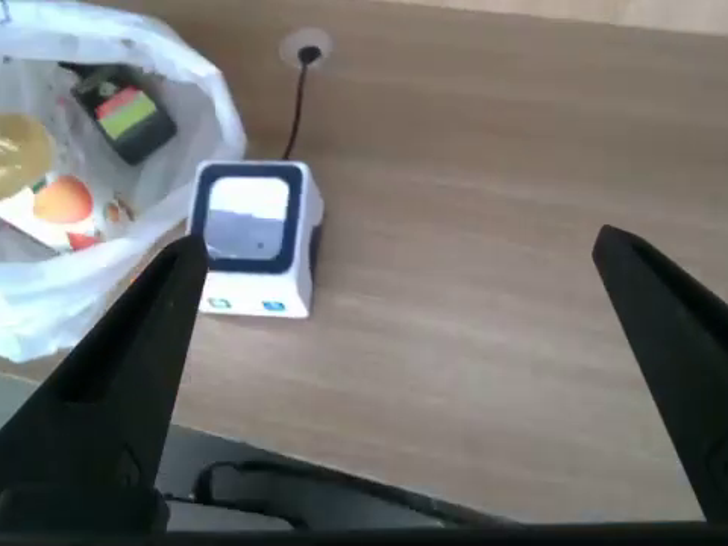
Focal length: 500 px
(1) Depth of point 524,200 from the viewer? No need to be exact.
Solution: About 426 millimetres
(2) For this image, is the camera closer to point 622,119 or not, when compared with point 476,513?
Solution: No
(3) Next: point 542,241 or point 64,461, which is closer to the camera?
Solution: Point 64,461
